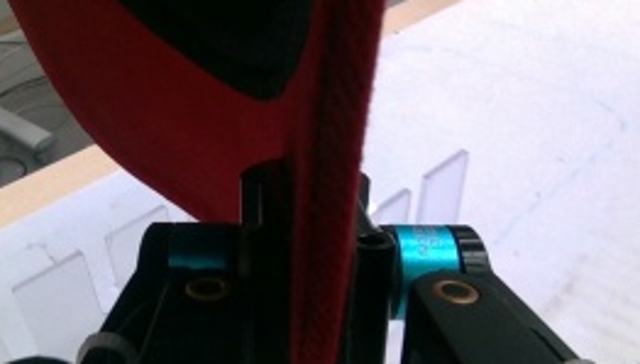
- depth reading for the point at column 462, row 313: 2.8 inches.
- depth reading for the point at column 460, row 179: 9.6 inches.
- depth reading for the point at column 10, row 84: 70.4 inches.
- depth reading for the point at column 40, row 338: 7.8 inches.
